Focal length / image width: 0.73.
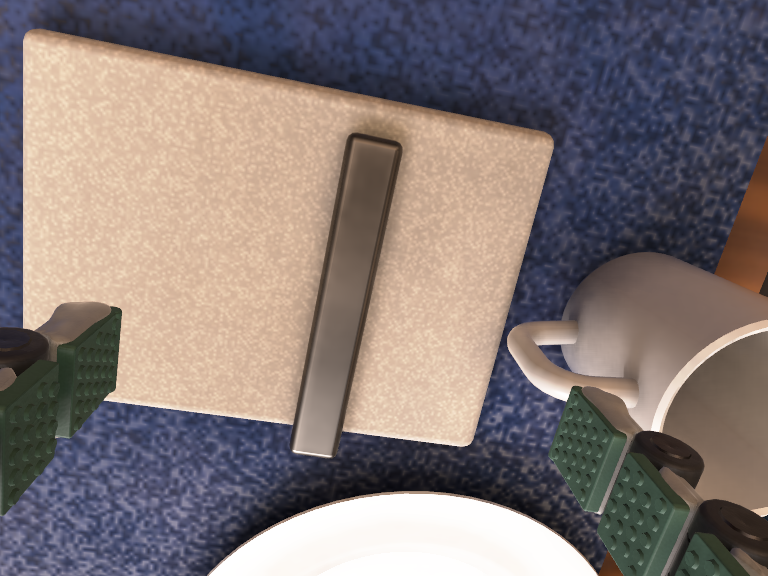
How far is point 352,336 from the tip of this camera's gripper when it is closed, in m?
0.109

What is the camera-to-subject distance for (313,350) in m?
0.257

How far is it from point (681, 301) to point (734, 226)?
4.30 inches

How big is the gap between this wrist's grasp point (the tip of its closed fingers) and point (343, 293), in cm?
10.5

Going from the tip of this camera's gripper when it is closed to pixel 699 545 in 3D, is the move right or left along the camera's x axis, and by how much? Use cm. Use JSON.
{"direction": "right", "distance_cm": 6.4}

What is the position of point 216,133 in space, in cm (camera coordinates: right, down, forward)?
(-6.9, -6.3, 23.2)

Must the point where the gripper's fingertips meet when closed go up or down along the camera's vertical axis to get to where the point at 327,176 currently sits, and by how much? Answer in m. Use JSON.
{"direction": "up", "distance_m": 0.073}

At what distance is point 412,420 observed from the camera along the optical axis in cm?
28.1

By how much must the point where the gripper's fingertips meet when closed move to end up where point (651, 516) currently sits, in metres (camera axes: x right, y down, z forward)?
(0.061, 0.019, -0.036)

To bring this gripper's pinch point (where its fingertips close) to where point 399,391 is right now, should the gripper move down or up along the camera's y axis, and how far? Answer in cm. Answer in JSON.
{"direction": "down", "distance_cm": 2.5}

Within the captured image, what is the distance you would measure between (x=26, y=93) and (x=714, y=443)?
0.317 m

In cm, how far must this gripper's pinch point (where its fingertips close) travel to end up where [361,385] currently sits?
12.7

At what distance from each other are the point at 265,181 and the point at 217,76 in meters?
0.045

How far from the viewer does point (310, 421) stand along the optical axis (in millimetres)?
268

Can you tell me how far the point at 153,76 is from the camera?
224 mm

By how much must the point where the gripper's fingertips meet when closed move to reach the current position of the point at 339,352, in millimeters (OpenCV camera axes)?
(-12, 4, 110)

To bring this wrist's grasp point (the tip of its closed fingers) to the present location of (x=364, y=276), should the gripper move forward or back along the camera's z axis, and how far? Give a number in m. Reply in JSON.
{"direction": "forward", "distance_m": 0.100}

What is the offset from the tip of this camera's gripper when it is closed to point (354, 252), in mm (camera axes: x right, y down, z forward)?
(-4, -41, 96)

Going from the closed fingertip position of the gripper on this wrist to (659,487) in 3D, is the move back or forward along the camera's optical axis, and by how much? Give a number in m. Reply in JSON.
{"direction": "back", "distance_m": 0.035}

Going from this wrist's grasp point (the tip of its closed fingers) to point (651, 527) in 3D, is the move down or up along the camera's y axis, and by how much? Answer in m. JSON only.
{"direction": "down", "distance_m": 0.021}
